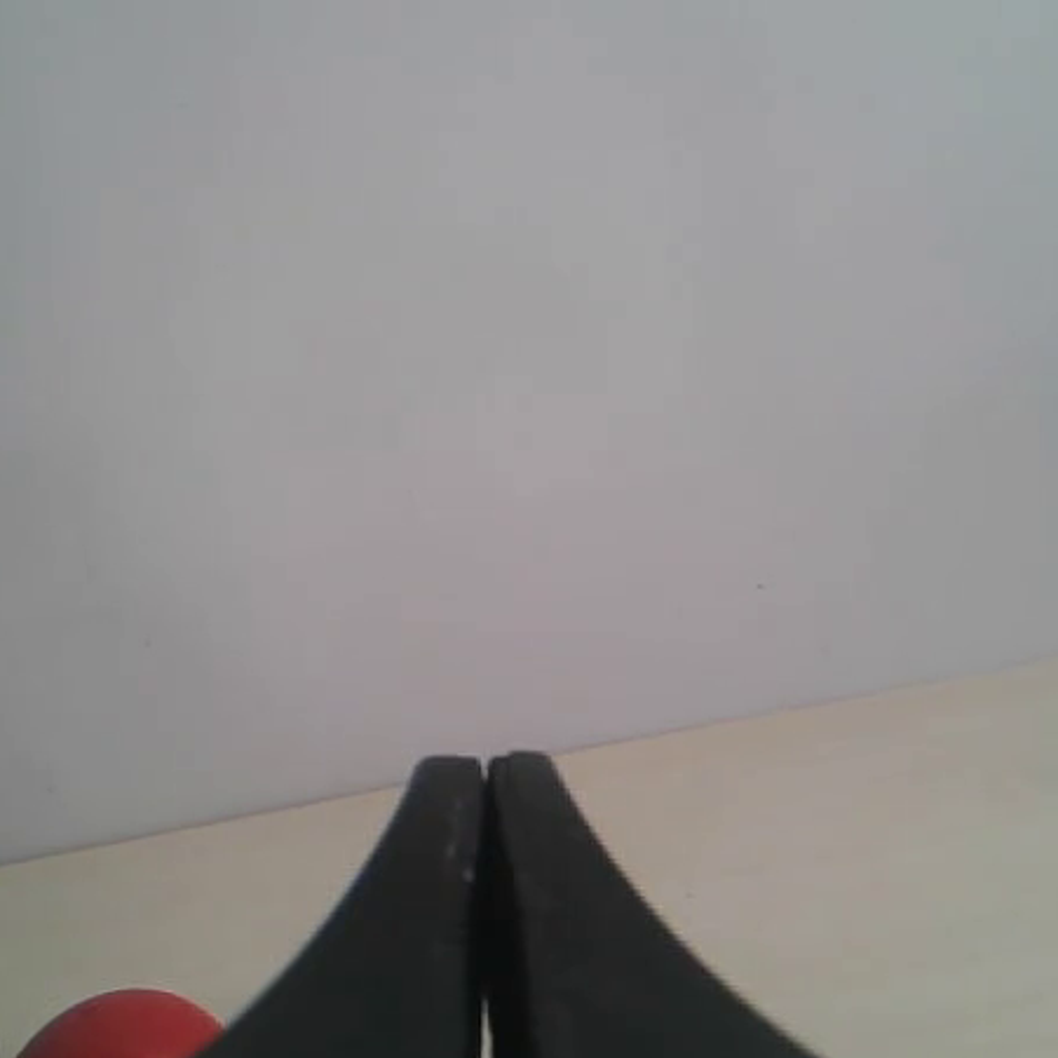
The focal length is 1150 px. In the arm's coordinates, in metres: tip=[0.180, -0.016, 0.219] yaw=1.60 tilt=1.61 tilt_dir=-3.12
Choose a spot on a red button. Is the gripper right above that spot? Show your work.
Red button: pixel (102, 1052)
Where the gripper would land: below the image
Offset right in the image ≈ -0.178 m
Offset up in the image ≈ 0.231 m
Image right, in the arm's axes = (cos(yaw), sin(yaw)) = (cos(1.60), sin(1.60)) = (-0.029, 1.000)
Image up, in the arm's axes = (-sin(yaw), cos(yaw)) = (-1.000, -0.029)
Move = offset right * image right + offset up * image up = -0.178 * (-0.029, 1.000) + 0.231 * (-1.000, -0.029) = (-0.226, -0.185) m
New position = tip + move = (0.180, -0.016) + (-0.226, -0.185) = (-0.046, -0.201) m
Length of the move = sqrt((-0.226)^2 + (-0.185)^2) = 0.292 m
Lined up (within 0.02 m)? 0.292 >= 0.02, so no
